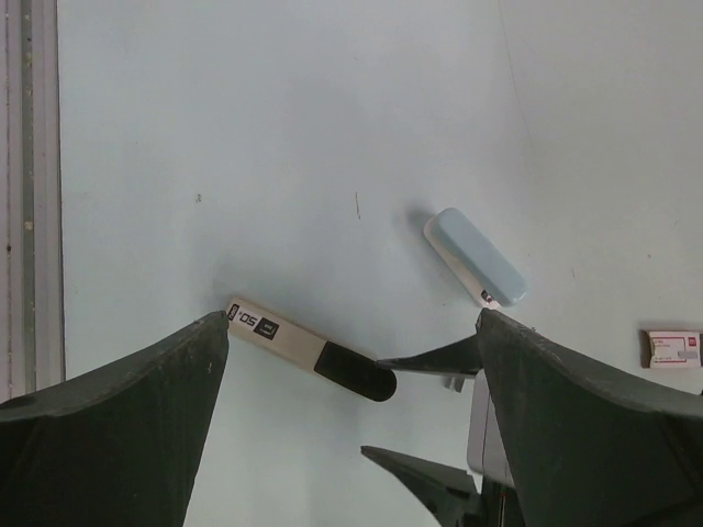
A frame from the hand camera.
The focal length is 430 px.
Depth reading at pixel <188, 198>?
35.6 cm.
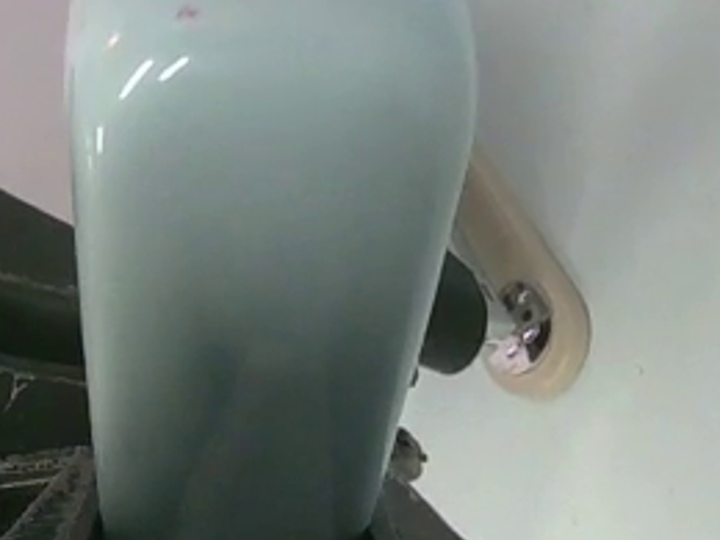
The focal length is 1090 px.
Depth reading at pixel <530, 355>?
33.1 cm.
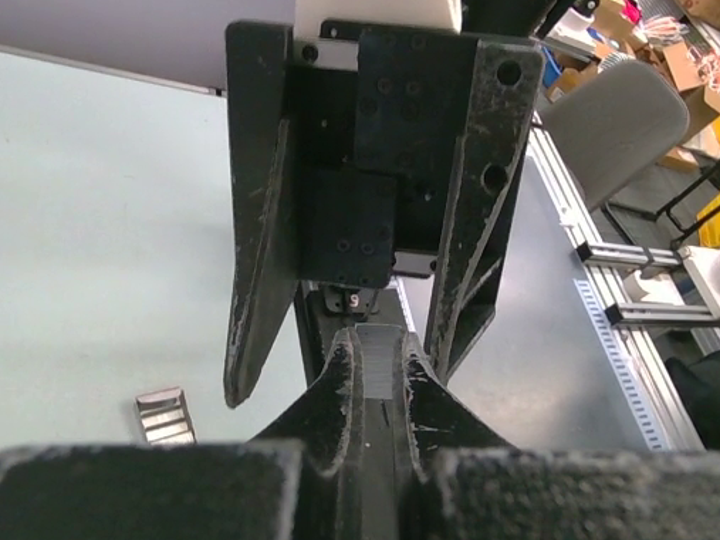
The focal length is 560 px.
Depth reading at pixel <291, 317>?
63.4 cm.
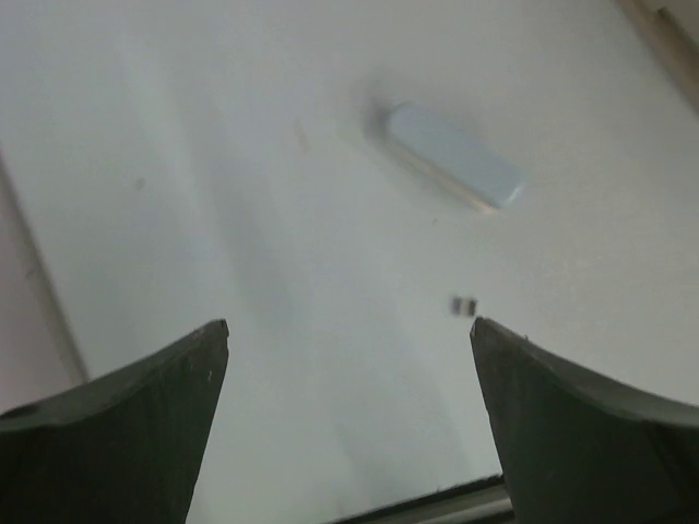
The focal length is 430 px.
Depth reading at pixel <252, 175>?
33.4 cm.
